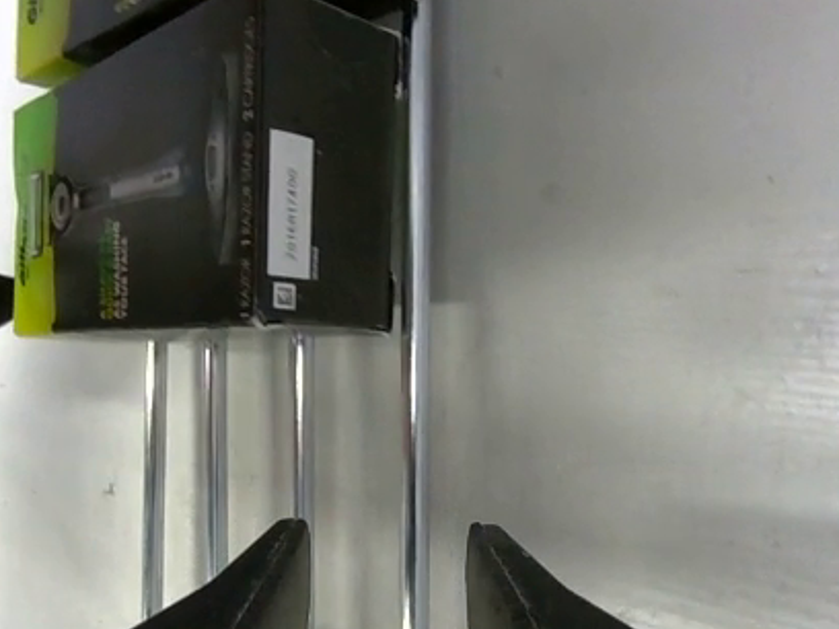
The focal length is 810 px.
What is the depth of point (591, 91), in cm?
24.1
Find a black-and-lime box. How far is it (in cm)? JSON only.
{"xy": [202, 177], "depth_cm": 23.4}
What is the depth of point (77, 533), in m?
0.495
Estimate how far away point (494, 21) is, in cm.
26.4
